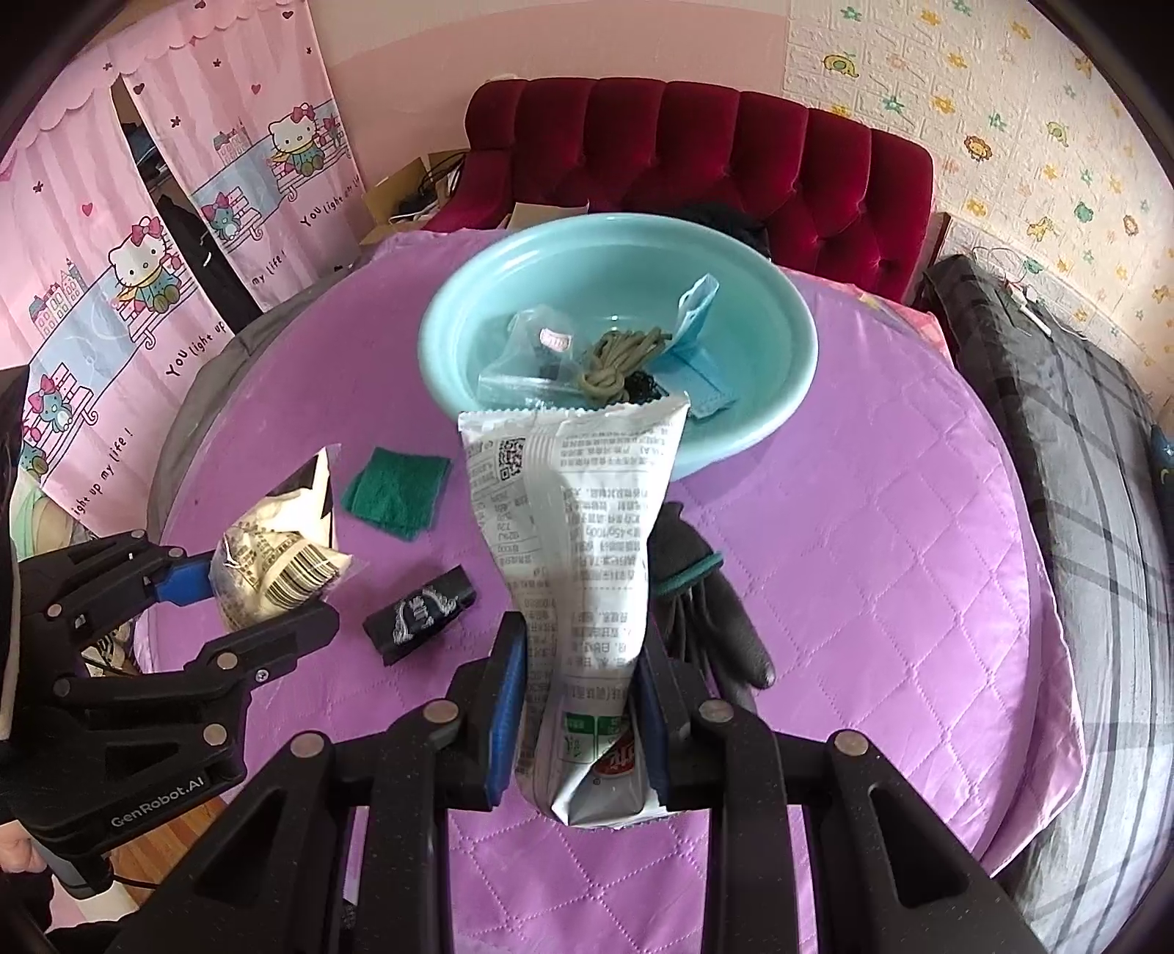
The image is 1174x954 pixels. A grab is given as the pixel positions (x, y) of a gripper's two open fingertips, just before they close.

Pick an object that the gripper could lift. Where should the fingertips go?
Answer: [[367, 533], [387, 444]]

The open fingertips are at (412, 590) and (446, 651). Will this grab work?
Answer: Yes

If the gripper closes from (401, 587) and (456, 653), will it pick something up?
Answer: Yes

